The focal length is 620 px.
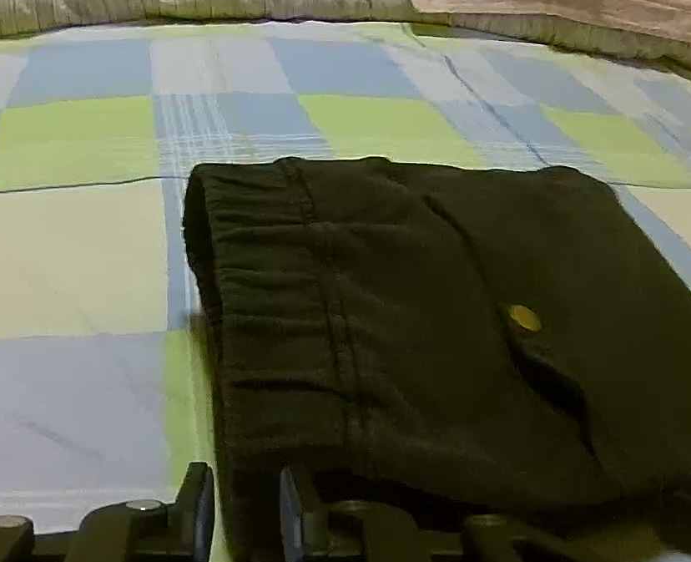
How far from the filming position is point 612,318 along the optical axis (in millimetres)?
288

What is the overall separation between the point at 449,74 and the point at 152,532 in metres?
0.730

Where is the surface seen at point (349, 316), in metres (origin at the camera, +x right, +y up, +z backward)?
(0.001, -0.013, -0.239)

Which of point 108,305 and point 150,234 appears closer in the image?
point 108,305

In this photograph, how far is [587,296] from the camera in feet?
0.963

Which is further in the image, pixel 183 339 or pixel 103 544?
pixel 183 339

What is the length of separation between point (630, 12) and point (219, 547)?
1055 millimetres

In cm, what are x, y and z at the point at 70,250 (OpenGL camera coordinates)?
(-17.1, 2.1, -36.9)

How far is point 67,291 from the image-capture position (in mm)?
336

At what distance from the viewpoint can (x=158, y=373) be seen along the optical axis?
29.7 cm

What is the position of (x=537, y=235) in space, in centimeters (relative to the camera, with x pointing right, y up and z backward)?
(10.0, 2.5, -31.6)

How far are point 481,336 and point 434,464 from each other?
6.5 centimetres

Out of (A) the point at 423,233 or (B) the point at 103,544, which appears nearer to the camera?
(B) the point at 103,544

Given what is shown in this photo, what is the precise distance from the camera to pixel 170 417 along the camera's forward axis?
10.91 inches

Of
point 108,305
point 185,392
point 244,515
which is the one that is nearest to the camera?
point 244,515

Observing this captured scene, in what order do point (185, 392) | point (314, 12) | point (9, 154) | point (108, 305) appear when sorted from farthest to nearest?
point (314, 12), point (9, 154), point (108, 305), point (185, 392)

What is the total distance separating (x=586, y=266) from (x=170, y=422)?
222 millimetres

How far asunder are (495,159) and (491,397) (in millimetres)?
388

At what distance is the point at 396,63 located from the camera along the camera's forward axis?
74.1cm

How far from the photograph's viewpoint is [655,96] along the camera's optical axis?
862 mm

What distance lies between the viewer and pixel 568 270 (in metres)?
0.305

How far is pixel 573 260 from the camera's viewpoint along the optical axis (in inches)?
12.30

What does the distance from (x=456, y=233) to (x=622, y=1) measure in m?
0.889
